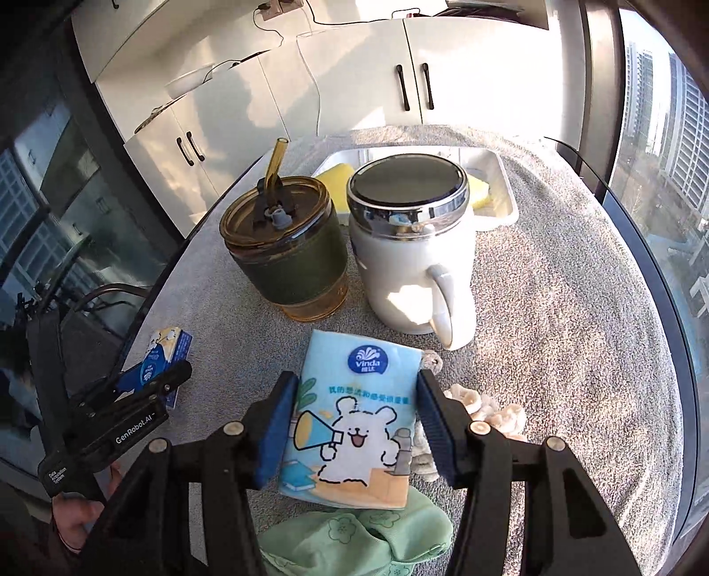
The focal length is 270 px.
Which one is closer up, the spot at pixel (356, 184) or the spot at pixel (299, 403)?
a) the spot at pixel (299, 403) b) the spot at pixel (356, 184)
a)

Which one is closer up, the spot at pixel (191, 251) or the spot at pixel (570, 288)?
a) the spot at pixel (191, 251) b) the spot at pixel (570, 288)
b)

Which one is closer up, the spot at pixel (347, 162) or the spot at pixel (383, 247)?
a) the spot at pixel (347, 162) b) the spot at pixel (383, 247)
b)

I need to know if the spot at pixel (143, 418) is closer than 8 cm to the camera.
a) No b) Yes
a)

